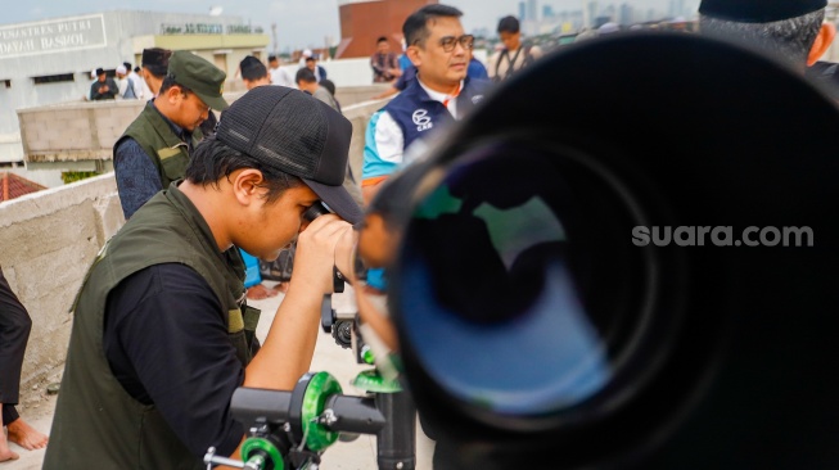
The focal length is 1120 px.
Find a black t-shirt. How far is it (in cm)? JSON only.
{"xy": [175, 353], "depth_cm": 181.7}
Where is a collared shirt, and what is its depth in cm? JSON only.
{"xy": [139, 171], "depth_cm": 350.4}
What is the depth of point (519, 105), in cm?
120.7
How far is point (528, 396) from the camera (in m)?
1.280
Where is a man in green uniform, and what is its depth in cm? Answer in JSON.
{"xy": [166, 130], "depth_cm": 366.0}
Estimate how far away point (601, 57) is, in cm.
121.3
